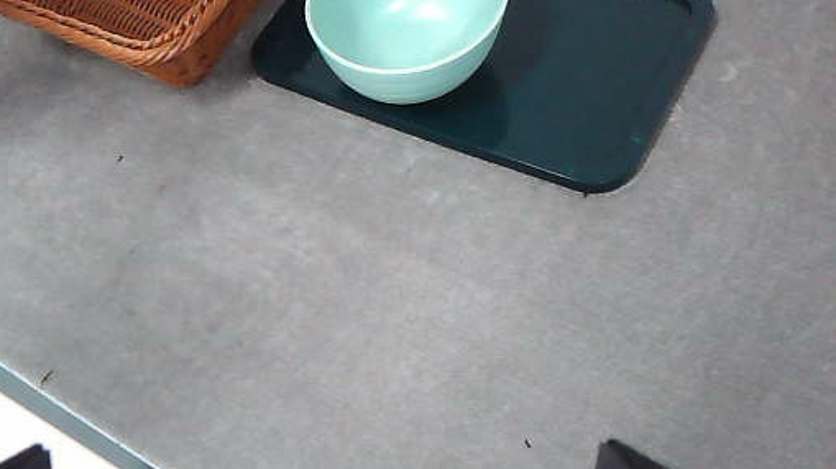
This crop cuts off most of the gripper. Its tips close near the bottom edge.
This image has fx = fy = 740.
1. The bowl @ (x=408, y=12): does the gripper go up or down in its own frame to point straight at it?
up
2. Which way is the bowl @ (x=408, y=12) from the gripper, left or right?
right
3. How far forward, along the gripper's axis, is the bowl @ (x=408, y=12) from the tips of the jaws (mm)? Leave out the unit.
422
